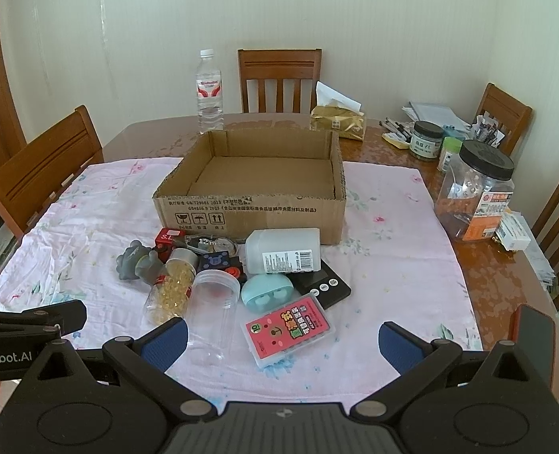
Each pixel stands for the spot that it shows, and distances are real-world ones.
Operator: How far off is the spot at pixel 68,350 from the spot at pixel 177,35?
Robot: The distance is about 157.0 centimeters.
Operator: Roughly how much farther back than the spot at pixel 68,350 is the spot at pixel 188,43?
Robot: Around 115.6 centimeters deeper.
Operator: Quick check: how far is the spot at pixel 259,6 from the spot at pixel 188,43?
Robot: Roughly 39.2 centimeters in a straight line.
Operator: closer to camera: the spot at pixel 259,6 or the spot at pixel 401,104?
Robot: It's the spot at pixel 259,6.
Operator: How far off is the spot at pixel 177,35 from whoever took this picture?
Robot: I'd say 119.3 centimeters.
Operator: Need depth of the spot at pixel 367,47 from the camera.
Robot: The depth is 120.1 centimeters.
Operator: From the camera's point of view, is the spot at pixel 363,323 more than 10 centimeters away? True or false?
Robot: true
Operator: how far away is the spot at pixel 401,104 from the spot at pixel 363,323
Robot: I get 141.3 centimeters.
